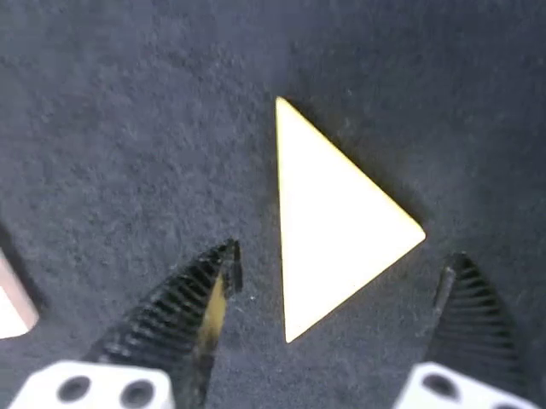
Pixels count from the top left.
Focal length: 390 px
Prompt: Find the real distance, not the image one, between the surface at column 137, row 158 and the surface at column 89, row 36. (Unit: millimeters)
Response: 40 millimeters

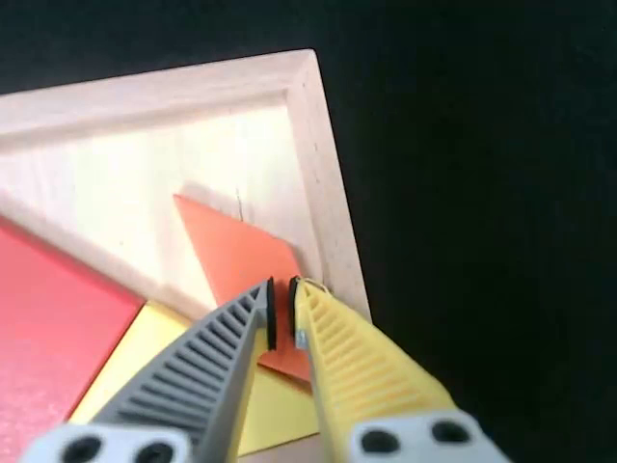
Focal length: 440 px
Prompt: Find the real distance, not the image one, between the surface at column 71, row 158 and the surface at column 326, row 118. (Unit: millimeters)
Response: 69 millimeters

